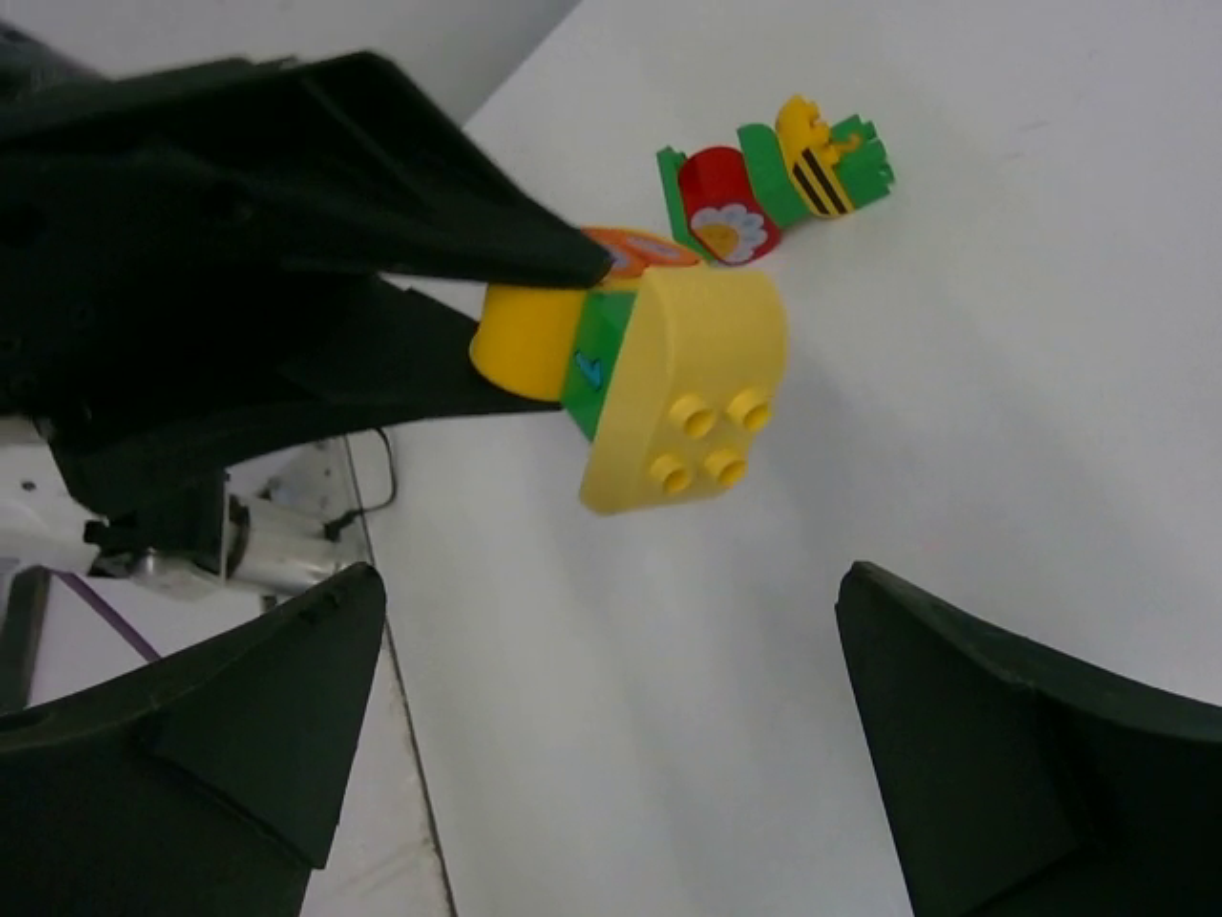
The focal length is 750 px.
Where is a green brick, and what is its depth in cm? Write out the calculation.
Position in the image: (608, 310)
Endpoints: (577, 421), (612, 292)
Span in pixels = sqrt((612 - 577)^2 + (421 - 292)^2) = 134 px
Real span ≈ 3.3 cm
Depth = focal length * real span / span in pixels = 750 * 3.3 / 134 = 18.5 cm
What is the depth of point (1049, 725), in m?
0.078
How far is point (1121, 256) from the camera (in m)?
0.319
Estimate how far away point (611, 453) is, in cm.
17.2
